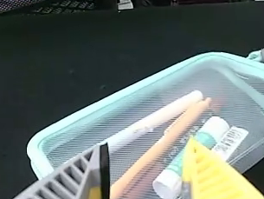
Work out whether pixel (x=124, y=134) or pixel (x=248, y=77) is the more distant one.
pixel (x=248, y=77)

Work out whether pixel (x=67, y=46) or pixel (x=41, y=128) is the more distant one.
pixel (x=67, y=46)

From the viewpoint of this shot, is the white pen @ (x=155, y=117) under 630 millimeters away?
yes

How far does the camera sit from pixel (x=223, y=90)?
370 millimeters

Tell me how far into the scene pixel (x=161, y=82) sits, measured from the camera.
365 millimeters

